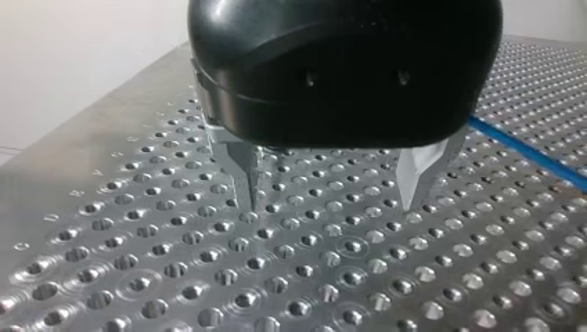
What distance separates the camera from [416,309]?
0.161m

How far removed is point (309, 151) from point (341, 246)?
3.52 inches

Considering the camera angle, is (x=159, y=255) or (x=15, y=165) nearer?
(x=159, y=255)

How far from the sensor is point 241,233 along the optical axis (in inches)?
7.46

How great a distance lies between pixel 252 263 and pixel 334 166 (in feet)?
0.315

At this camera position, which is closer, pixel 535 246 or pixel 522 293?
pixel 522 293

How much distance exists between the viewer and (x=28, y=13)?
1.190 m

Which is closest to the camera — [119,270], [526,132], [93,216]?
[119,270]

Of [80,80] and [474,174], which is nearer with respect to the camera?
[474,174]

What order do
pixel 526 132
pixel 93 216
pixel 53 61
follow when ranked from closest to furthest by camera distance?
pixel 93 216, pixel 526 132, pixel 53 61

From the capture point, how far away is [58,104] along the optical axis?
4.372 feet

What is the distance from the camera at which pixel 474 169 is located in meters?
0.264

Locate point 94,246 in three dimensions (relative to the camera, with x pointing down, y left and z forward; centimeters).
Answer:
(2.8, 8.3, 17.3)

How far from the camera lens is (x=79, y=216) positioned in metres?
0.188

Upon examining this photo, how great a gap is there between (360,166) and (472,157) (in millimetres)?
82

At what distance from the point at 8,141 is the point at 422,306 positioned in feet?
5.394

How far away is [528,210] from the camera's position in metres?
0.229

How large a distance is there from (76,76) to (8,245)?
4.202ft

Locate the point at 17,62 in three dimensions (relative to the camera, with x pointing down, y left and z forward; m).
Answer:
(-0.353, 0.852, 1.275)

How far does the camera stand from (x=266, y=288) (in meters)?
0.163

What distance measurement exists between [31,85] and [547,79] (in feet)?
4.602

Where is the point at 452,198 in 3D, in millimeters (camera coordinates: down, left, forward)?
(11, -84, 232)

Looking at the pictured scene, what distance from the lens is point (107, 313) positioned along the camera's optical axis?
14.6 cm
